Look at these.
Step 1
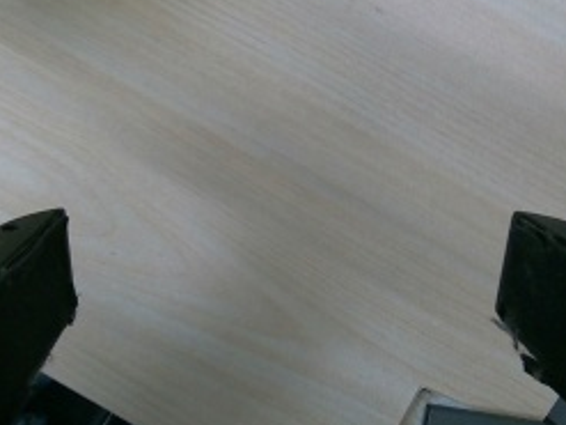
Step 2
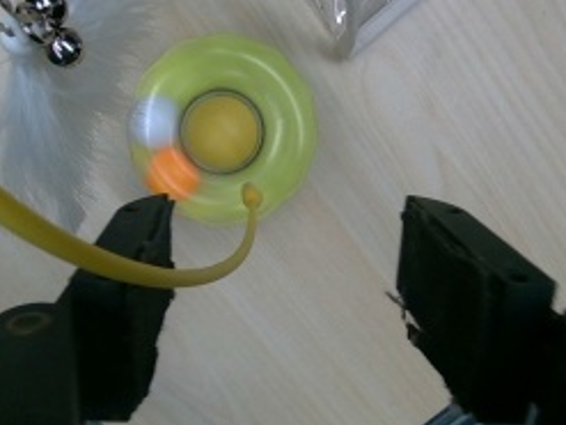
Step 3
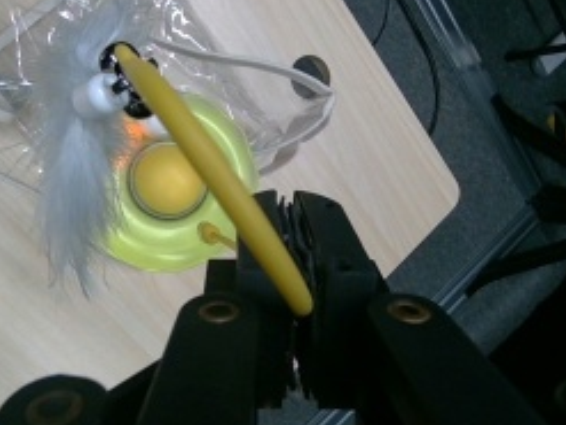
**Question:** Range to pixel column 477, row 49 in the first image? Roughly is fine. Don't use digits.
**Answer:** seventeen centimetres

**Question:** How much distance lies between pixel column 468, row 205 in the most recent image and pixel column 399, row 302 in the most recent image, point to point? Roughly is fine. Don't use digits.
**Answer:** one hundred fifty centimetres

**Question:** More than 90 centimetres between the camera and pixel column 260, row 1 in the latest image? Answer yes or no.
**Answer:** no

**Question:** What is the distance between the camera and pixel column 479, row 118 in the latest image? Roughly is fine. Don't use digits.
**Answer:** one hundred forty-five centimetres

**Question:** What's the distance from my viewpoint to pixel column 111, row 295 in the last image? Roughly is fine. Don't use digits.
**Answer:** forty-nine centimetres

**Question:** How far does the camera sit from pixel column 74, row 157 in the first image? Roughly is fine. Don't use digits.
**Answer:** seventeen centimetres

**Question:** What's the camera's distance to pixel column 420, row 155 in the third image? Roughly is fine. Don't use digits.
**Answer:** sixty-two centimetres

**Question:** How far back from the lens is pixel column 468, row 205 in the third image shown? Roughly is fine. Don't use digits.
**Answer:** one hundred forty-eight centimetres

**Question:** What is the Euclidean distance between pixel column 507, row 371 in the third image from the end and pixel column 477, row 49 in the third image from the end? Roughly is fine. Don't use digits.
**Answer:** eleven centimetres

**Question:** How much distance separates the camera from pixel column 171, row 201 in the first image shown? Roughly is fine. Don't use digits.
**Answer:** seventeen centimetres

